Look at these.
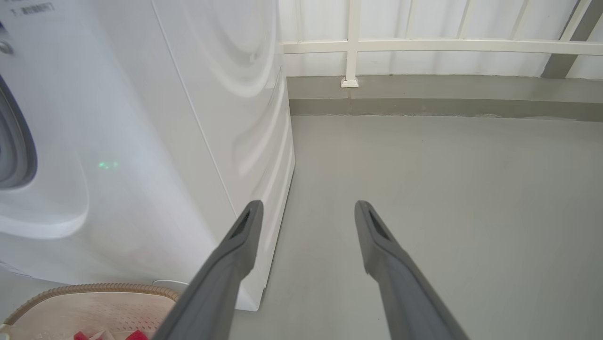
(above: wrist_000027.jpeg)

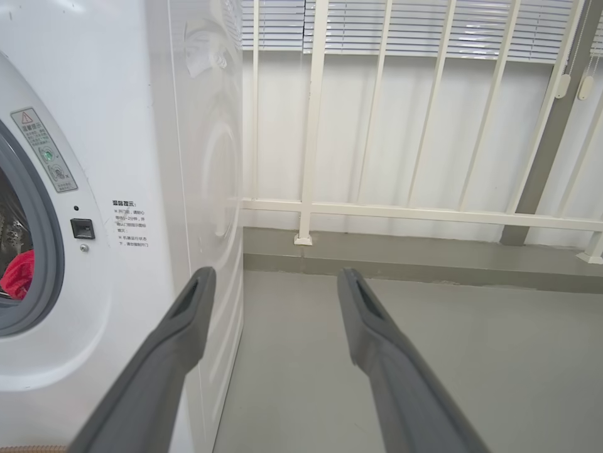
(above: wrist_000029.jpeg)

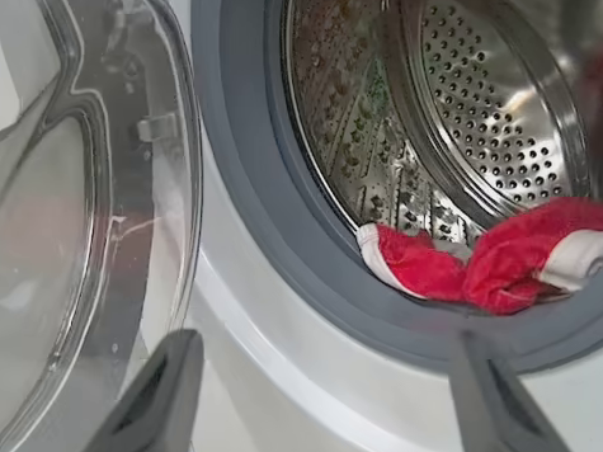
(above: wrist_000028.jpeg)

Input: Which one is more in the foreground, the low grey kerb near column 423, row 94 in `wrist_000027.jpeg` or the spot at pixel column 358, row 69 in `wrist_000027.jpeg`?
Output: The low grey kerb near column 423, row 94 in `wrist_000027.jpeg` is nearer the lens.
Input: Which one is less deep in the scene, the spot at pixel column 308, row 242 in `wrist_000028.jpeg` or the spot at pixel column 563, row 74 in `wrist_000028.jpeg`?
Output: That's the spot at pixel column 308, row 242 in `wrist_000028.jpeg`.
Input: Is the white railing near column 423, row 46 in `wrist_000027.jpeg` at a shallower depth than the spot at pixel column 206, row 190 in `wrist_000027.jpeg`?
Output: No.
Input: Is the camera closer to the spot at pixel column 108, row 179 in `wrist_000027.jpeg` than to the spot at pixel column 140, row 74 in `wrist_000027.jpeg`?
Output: No.
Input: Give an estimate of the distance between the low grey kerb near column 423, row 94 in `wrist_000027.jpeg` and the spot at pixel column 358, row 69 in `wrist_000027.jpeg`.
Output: About 0.362 m.
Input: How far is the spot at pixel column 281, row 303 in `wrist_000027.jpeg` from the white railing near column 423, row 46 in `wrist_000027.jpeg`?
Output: Just about 1.081 m.
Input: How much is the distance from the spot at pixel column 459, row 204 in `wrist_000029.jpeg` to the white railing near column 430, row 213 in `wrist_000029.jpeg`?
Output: approx 0.114 m
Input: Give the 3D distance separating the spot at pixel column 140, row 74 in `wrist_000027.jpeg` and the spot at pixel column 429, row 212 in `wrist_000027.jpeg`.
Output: About 0.647 m.
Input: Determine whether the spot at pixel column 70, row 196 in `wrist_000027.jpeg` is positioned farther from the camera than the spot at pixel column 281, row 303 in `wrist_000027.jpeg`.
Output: No.
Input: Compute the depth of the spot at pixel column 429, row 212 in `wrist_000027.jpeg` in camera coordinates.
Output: The spot at pixel column 429, row 212 in `wrist_000027.jpeg` sits about 0.601 m away.
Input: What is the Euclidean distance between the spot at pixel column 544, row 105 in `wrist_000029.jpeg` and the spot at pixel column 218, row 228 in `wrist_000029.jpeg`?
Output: I get 1.304 m.
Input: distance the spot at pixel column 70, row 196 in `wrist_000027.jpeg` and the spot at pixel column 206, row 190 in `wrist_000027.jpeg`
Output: Looks like 0.175 m.
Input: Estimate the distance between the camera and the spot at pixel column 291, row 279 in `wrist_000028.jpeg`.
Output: It's 0.478 m away.
